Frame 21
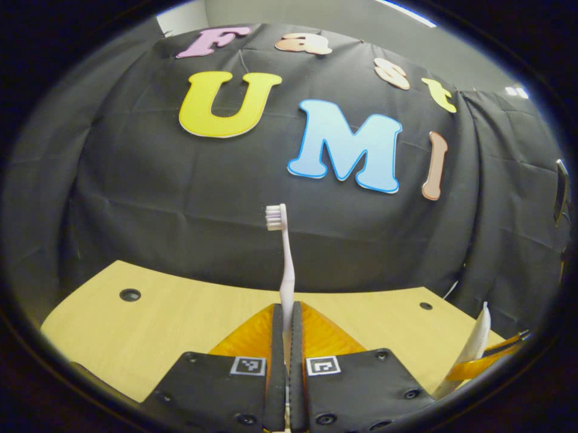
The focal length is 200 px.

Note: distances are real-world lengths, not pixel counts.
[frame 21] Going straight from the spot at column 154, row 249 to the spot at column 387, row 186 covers 82 centimeters.
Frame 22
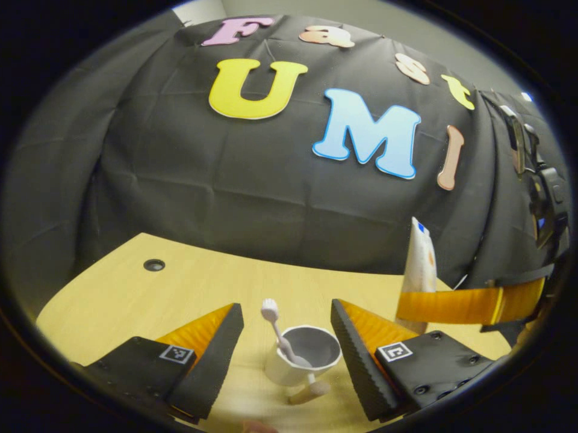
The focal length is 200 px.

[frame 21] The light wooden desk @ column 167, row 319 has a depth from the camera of 30 centimeters.
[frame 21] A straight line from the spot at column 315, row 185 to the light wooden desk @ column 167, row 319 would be 56 centimeters long.
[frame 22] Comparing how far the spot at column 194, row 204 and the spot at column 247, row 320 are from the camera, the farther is the spot at column 194, row 204.
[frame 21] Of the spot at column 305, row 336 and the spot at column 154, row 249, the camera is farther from the spot at column 154, row 249.
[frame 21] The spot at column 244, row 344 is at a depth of 8 centimeters.
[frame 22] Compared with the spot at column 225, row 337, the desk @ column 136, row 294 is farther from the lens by 19 centimeters.
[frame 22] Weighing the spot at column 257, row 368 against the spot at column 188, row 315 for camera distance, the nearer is the spot at column 257, row 368.
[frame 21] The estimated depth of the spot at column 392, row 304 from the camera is 48 centimeters.
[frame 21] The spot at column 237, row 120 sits 50 centimeters from the camera.
